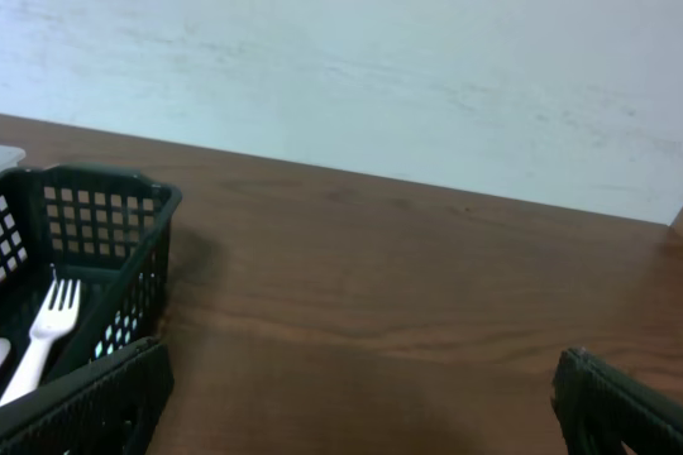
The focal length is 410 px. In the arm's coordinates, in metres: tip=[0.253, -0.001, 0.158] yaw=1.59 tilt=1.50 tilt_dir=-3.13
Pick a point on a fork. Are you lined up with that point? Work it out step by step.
Fork: pixel (55, 321)
Going straight down, the gripper lands: below the image
Error right in the image ≈ -0.195 m
Error up in the image ≈ 0.147 m
Image right, in the arm's axes = (cos(yaw), sin(yaw)) = (cos(1.59), sin(1.59)) = (-0.019, 1.000)
Image up, in the arm's axes = (-sin(yaw), cos(yaw)) = (-1.000, -0.019)
Move = error right × image right + error up × image up = -0.195 × (-0.019, 1.000) + 0.147 × (-1.000, -0.019) = (-0.143, -0.198) m
Target = tip + move = (0.253, -0.001) + (-0.143, -0.198) = (0.110, -0.199) m
Length of the move = √((-0.143)² + (-0.198)²) = 0.244 m
Lined up (within 0.02 m)? 0.244 ≥ 0.02, so no
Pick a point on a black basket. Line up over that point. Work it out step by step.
Black basket: pixel (63, 221)
Going straight down, the gripper lands: below the image
Error right in the image ≈ -0.223 m
Error up in the image ≈ 0.215 m
Image right, in the arm's axes = (cos(yaw), sin(yaw)) = (cos(1.59), sin(1.59)) = (-0.019, 1.000)
Image up, in the arm's axes = (-sin(yaw), cos(yaw)) = (-1.000, -0.019)
Move = error right × image right + error up × image up = -0.223 × (-0.019, 1.000) + 0.215 × (-1.000, -0.019) = (-0.211, -0.227) m
Target = tip + move = (0.253, -0.001) + (-0.211, -0.227) = (0.042, -0.228) m
Length of the move = √((-0.211)² + (-0.227)²) = 0.310 m
Lined up already (within 0.02 m)? 0.310 ≥ 0.02, so no
